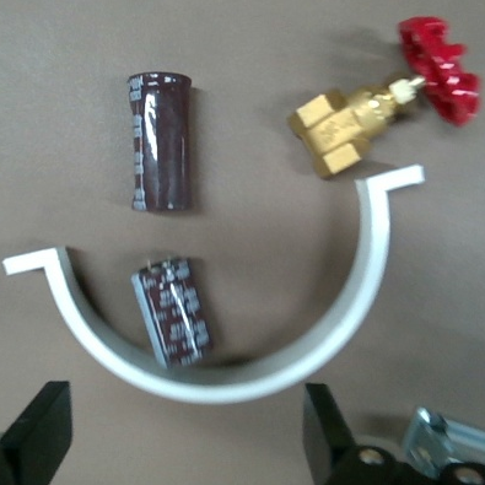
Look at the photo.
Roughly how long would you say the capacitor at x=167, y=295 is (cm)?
5.1 centimeters
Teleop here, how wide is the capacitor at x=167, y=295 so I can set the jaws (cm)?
2.7 centimeters
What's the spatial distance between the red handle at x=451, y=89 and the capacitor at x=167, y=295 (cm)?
15.1 centimeters
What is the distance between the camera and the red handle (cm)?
19.2 centimeters
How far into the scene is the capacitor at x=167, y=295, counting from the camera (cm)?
22.5 centimeters
